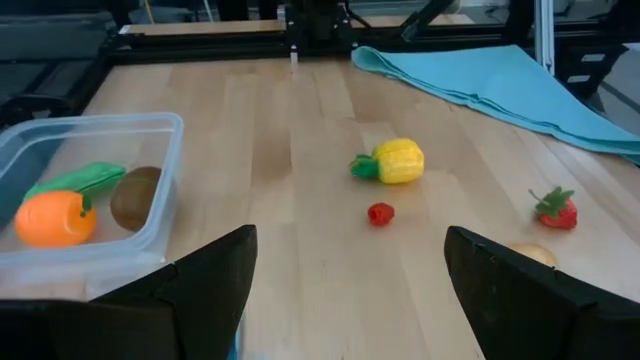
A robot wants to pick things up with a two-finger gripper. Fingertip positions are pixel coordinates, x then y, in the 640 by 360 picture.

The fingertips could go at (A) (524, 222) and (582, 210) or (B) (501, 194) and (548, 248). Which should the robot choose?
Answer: A

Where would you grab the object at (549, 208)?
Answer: [[524, 194], [591, 237]]

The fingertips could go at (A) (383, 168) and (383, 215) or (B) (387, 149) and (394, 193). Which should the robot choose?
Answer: B

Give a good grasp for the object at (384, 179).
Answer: [[345, 163], [426, 177]]

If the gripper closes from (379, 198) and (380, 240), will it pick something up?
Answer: Yes

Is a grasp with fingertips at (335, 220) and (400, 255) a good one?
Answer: No

